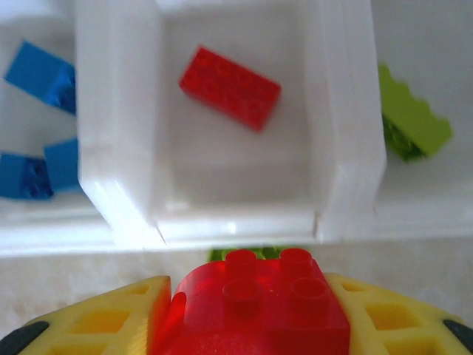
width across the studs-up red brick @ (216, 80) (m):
0.03
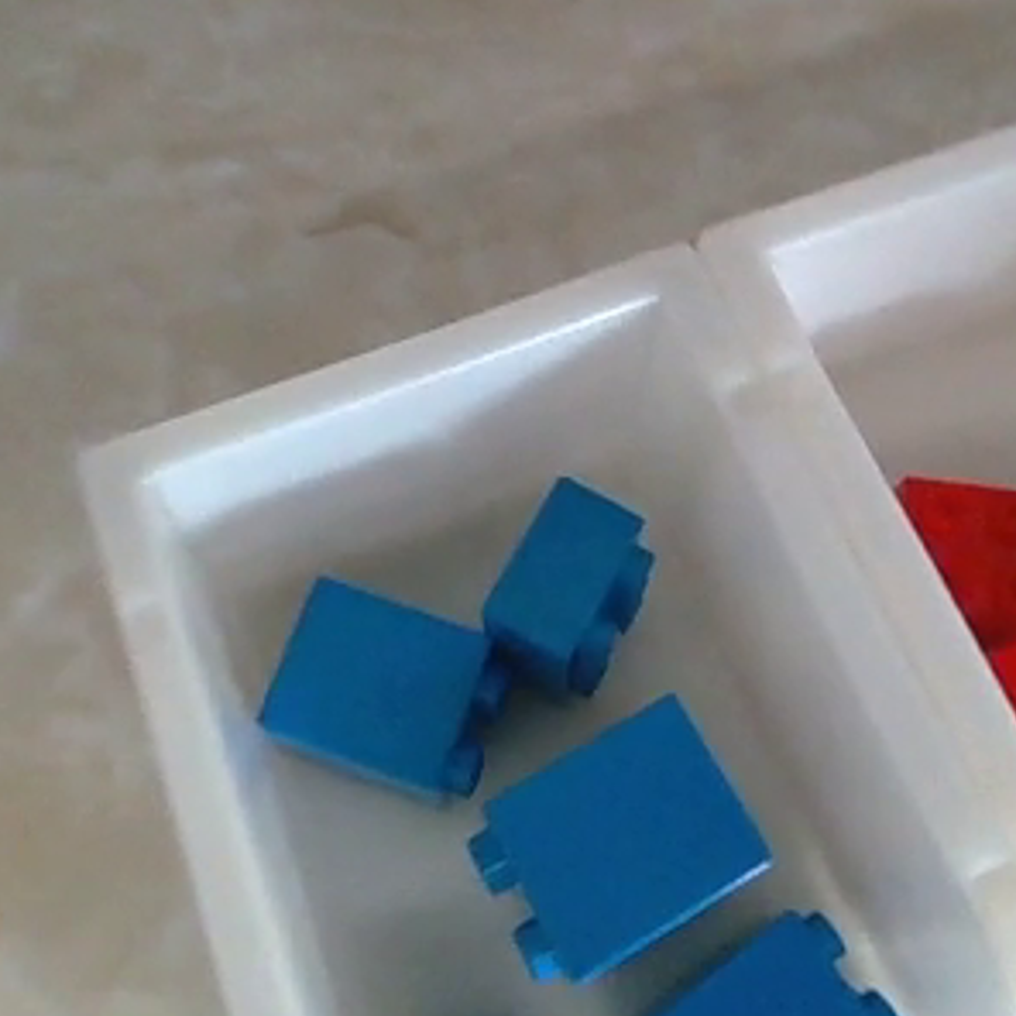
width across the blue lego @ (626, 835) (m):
0.04
